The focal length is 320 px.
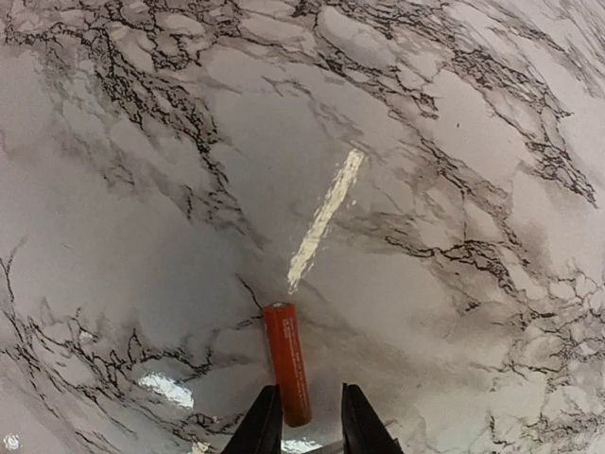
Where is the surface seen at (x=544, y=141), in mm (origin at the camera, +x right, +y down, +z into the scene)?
(124, -48, 131)

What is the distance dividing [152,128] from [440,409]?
15.9 cm

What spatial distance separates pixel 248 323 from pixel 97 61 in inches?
4.91

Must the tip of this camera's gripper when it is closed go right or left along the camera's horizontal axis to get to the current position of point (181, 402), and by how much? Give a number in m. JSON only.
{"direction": "left", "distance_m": 0.047}

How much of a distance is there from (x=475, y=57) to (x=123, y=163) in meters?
0.17

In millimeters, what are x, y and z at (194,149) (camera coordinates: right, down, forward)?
(-41, -30, 106)

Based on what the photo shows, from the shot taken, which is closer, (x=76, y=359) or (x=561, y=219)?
(x=76, y=359)

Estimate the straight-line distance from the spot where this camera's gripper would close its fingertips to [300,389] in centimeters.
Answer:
0.8

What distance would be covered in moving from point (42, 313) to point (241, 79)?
0.12 metres

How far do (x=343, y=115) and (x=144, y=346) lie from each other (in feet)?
0.37

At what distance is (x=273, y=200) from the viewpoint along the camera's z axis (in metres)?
0.11

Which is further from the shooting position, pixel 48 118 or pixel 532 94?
pixel 532 94

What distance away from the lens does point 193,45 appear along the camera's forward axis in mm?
109

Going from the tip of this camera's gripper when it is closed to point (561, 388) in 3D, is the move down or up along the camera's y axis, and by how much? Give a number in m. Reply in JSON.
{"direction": "down", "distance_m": 0.032}

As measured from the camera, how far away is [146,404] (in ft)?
0.32

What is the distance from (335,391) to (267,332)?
1.35 inches

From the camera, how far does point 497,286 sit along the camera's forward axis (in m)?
0.12

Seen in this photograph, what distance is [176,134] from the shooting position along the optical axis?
106mm

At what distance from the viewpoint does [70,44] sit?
0.330 feet

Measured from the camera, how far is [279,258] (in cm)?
10.8

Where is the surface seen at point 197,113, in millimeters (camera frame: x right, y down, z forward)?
(-41, -44, 107)

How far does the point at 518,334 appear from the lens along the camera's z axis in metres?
0.12

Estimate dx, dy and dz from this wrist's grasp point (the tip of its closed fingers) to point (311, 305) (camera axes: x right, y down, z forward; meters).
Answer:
(0.000, -0.029, 0.015)

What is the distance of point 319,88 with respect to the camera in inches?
4.51
